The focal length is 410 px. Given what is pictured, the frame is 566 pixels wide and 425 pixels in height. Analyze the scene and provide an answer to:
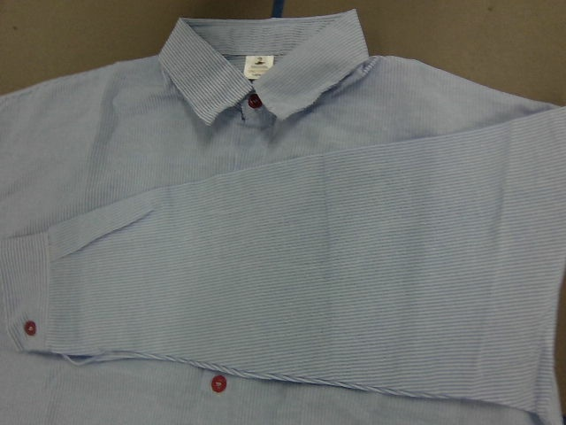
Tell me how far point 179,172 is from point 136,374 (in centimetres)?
17.2

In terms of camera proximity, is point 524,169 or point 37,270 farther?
point 37,270

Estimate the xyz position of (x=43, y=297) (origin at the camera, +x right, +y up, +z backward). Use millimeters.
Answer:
(-209, -75, -356)

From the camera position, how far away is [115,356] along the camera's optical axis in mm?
336

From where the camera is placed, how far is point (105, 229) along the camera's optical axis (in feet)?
1.181

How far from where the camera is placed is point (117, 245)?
355 millimetres

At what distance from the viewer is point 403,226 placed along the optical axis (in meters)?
0.318

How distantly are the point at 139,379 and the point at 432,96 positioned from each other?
13.12 inches

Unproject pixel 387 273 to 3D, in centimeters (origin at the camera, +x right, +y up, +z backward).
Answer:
(7.9, -4.7, -31.2)

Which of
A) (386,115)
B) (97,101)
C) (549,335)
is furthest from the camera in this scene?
(97,101)

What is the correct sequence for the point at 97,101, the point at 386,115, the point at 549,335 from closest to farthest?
the point at 549,335
the point at 386,115
the point at 97,101

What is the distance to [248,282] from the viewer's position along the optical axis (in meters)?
0.327

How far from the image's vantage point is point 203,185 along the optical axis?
353mm

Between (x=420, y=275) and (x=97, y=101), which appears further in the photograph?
(x=97, y=101)

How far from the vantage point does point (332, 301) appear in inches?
12.35

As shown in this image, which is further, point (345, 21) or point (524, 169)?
point (345, 21)

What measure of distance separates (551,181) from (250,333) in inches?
9.84

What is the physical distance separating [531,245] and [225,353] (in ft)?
0.789

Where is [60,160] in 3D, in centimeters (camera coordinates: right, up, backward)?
(-21.0, 4.7, -38.3)

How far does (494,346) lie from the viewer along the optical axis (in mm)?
288

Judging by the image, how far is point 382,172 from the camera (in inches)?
12.99

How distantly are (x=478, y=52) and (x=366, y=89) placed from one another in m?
0.097

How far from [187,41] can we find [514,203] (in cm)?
30.5
